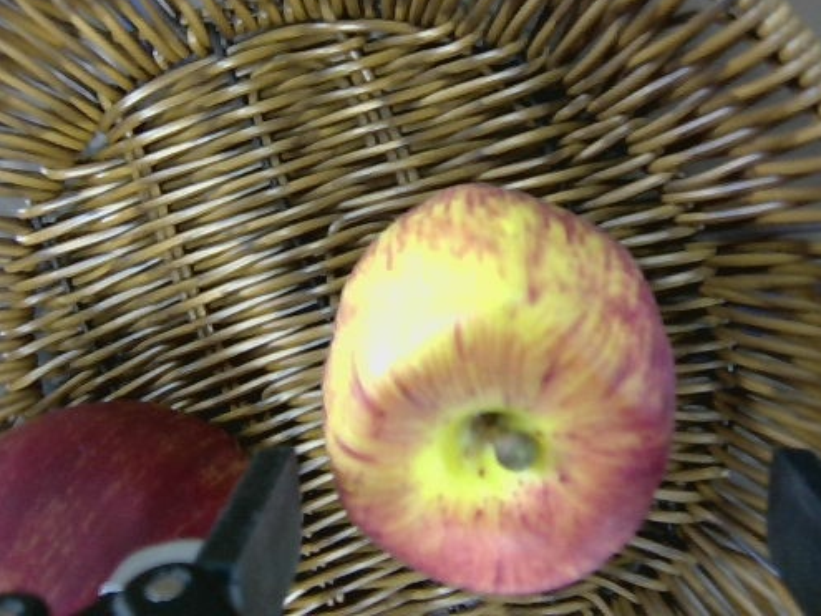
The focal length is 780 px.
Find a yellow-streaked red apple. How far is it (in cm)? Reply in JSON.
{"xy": [500, 384], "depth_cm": 14.1}
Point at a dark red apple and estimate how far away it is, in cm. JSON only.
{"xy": [70, 500], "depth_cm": 15.8}
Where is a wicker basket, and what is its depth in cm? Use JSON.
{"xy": [415, 100], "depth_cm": 19.1}
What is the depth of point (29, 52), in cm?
17.7
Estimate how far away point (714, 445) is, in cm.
20.2
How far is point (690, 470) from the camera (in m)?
0.204
